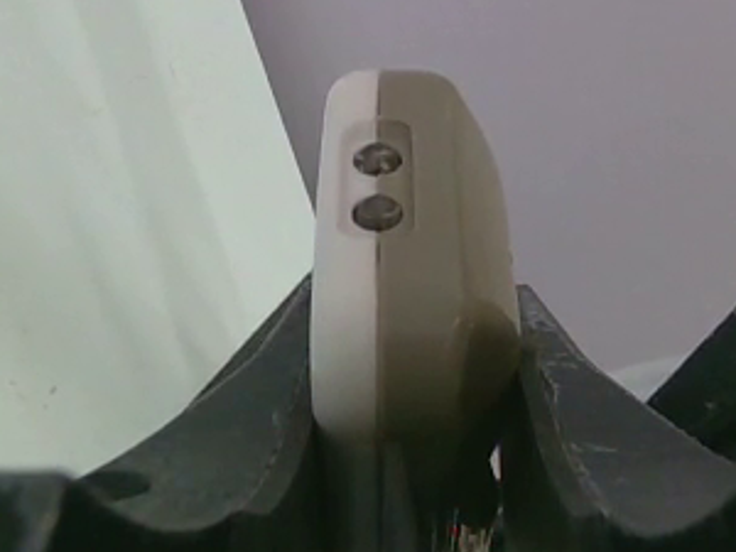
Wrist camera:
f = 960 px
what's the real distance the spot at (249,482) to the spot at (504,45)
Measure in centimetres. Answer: I get 73.6 centimetres.
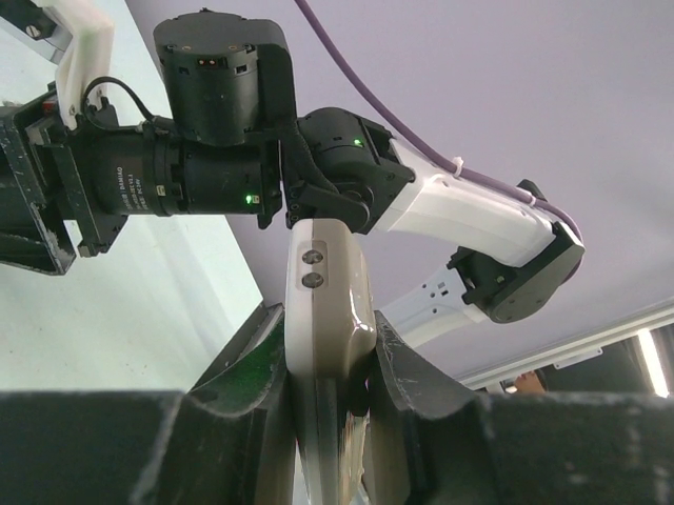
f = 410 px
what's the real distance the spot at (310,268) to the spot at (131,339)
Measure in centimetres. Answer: I get 36.7 centimetres.
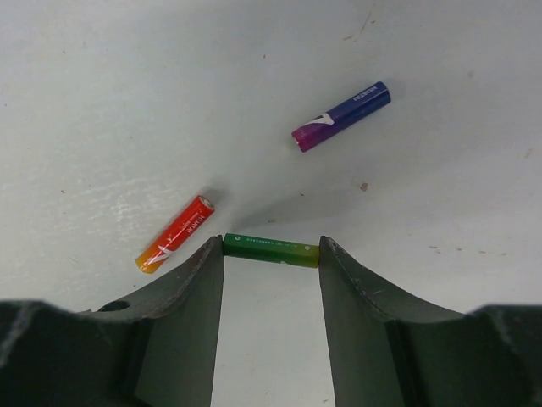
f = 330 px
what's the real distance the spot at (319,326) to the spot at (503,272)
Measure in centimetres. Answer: I get 11.3 centimetres.
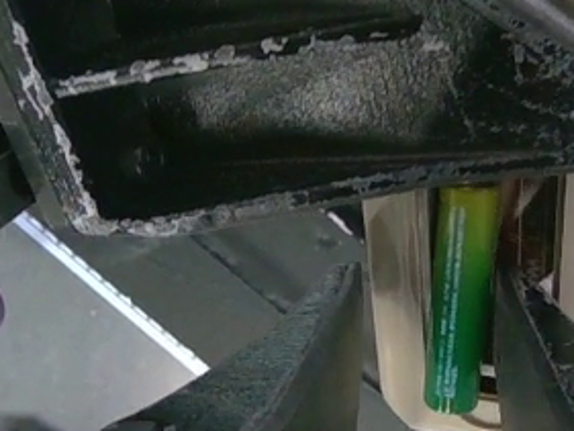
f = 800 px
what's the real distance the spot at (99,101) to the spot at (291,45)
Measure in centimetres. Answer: I get 2.9 centimetres.
